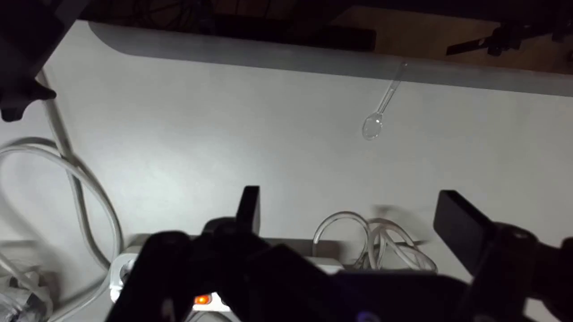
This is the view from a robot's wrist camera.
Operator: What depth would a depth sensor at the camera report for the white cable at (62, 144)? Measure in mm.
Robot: 404mm
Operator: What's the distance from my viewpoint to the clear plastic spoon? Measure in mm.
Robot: 468mm
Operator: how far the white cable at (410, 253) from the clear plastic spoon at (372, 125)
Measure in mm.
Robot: 223mm
